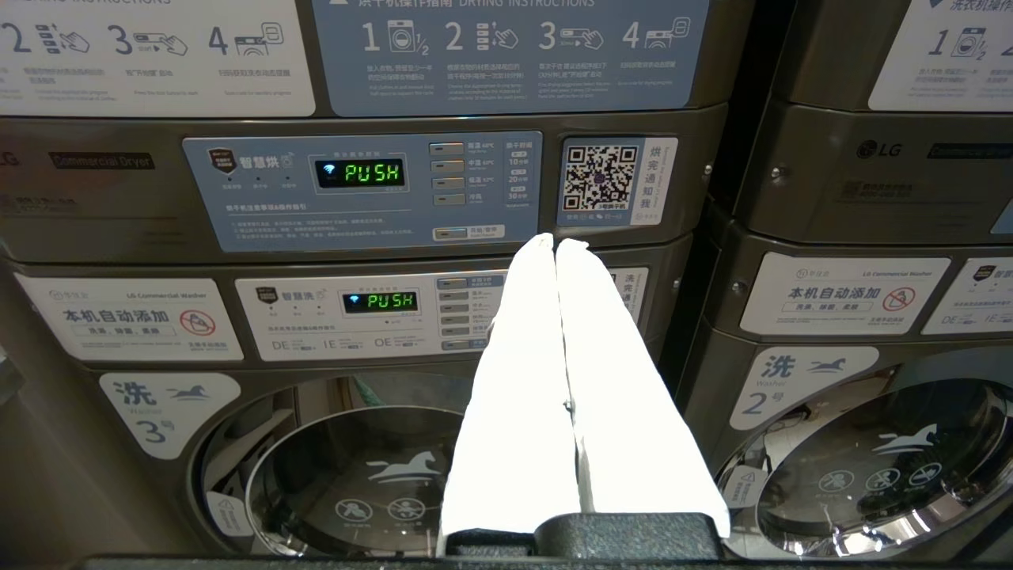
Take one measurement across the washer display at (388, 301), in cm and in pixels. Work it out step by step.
True size ≈ 7.1 cm
Edges: (344, 303), (417, 301)
Size in the image = √((417 − 344)² + (303 − 301)²) = 73 px
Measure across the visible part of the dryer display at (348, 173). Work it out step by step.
True size ≈ 7.0 cm
Edges: (317, 174), (404, 172)
Size in the image = √((404 − 317)² + (174 − 172)²) = 87 px
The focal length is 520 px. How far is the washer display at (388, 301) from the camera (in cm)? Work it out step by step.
Depth = focal length × true size / size in the image = 520 × 7.1 / 73 = 50.6 cm
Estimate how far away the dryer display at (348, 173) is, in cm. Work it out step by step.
Depth = focal length × true size / size in the image = 520 × 7.0 / 87 = 41.8 cm
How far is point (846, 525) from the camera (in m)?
0.86
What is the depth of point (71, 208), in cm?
43.9
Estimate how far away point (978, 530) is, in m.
0.95
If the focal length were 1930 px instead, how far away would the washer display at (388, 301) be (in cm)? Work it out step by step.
Depth = focal length × true size / size in the image = 1930 × 7.1 / 73 = 187.7 cm
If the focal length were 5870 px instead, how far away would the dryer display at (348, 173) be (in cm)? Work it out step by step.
Depth = focal length × true size / size in the image = 5870 × 7.0 / 87 = 472.3 cm
